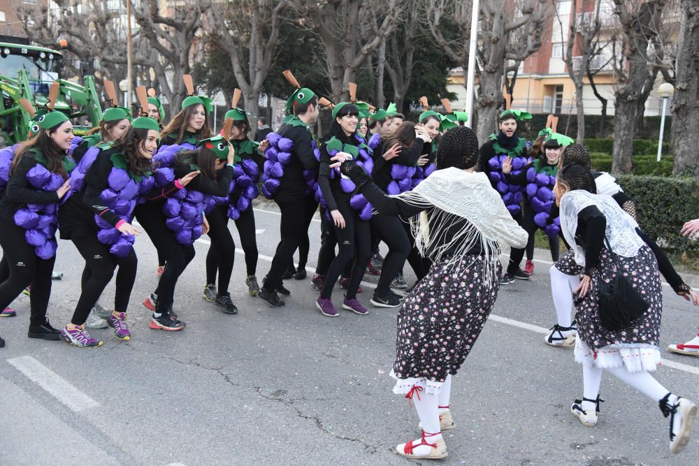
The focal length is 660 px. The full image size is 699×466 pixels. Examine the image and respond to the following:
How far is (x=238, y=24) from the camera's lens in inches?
870

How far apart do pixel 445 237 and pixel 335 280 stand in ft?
8.73

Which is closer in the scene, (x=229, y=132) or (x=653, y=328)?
(x=653, y=328)

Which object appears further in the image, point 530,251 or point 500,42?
point 500,42

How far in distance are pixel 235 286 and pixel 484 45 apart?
49.1 feet

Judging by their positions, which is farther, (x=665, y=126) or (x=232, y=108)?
(x=665, y=126)

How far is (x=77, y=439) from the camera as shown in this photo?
3.45m

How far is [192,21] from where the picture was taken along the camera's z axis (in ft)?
69.1

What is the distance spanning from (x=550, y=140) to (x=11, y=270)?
5107 mm

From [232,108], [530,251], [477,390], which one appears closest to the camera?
[477,390]

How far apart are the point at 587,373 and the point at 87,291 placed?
136 inches

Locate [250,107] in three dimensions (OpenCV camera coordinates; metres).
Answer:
(-3.05, -3.85, 20.17)

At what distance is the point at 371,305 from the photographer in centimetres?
620

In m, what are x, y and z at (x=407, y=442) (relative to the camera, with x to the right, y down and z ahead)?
(0.31, 1.11, 3.48)

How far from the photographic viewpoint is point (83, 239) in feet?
15.4

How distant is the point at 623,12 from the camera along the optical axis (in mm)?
12211

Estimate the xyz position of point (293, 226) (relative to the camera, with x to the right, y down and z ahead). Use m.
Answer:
(-0.51, -0.06, 5.95)

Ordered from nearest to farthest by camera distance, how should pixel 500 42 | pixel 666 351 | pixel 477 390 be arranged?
pixel 477 390
pixel 666 351
pixel 500 42

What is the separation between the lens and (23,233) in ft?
15.4

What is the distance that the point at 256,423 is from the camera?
371 cm

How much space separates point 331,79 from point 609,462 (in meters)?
13.5

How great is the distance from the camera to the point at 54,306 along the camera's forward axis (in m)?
5.92

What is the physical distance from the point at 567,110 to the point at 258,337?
38677mm
